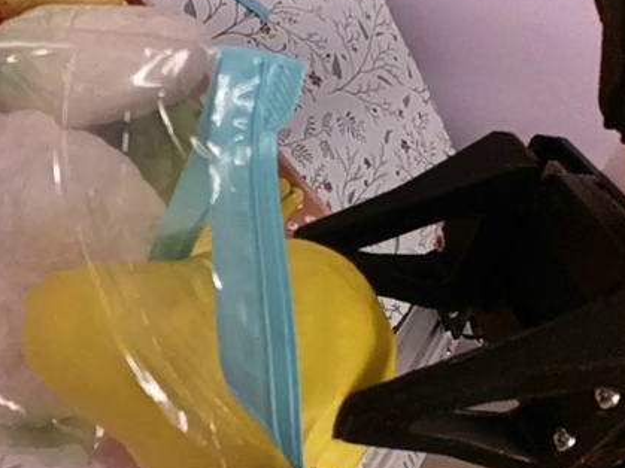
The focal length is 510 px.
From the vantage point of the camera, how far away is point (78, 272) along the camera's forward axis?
0.122m

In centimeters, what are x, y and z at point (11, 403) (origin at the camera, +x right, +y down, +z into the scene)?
(-9.4, 5.3, 13.5)

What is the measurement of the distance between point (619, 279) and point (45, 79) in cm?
19.0

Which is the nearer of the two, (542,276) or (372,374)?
(372,374)

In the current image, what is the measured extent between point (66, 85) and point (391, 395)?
0.144 meters

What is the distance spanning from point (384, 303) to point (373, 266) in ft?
1.149

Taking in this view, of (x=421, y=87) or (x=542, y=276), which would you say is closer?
(x=542, y=276)

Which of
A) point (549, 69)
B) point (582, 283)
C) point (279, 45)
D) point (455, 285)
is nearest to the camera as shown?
point (582, 283)

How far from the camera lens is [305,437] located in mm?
99

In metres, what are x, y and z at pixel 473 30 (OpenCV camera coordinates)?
(0.238, -0.299, 0.685)

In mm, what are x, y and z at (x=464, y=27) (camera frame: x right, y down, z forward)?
(226, -305, 688)

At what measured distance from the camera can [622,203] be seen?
136 mm

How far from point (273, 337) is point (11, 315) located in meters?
0.083

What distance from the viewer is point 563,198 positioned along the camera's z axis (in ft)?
0.447

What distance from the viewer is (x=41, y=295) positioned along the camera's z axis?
0.396ft

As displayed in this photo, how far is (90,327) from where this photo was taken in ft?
0.367

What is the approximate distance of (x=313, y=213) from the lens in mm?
331

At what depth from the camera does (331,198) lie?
47.5cm

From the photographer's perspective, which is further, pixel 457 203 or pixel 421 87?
pixel 421 87

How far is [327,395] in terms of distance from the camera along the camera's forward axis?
10.4 centimetres

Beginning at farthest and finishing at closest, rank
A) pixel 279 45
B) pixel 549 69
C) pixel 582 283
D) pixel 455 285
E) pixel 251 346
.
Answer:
1. pixel 549 69
2. pixel 279 45
3. pixel 455 285
4. pixel 582 283
5. pixel 251 346

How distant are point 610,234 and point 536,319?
4.2 centimetres

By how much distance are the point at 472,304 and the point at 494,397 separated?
0.082m
